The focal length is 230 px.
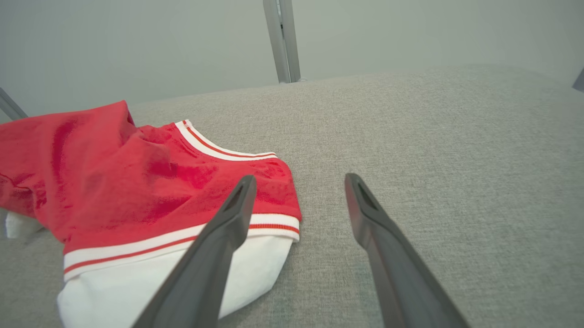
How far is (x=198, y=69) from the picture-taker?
69.0 centimetres

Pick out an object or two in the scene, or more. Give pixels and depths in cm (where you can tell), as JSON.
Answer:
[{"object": "post", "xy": [280, 40], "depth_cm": 64.5}, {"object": "sleeve", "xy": [136, 287]}]

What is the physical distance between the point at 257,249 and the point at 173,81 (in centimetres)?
73.6

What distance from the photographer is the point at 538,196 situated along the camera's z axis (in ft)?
0.533

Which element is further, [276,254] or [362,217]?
[276,254]

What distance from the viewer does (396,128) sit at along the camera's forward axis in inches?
9.45

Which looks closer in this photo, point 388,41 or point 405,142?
point 405,142

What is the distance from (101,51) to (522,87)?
3.151 ft

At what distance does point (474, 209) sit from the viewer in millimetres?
162

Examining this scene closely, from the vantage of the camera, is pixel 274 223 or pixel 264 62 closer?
pixel 274 223

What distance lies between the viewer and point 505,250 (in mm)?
139

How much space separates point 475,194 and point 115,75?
912 millimetres

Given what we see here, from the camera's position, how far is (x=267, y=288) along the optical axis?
139 millimetres

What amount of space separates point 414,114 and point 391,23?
500 mm

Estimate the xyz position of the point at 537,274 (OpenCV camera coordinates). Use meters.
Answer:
(0.148, 0.067, 0.126)

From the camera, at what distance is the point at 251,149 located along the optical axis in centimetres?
24.4

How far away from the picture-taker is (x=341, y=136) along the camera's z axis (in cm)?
24.0

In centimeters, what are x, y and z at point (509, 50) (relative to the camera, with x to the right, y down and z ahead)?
(66.2, -34.3, 64.9)
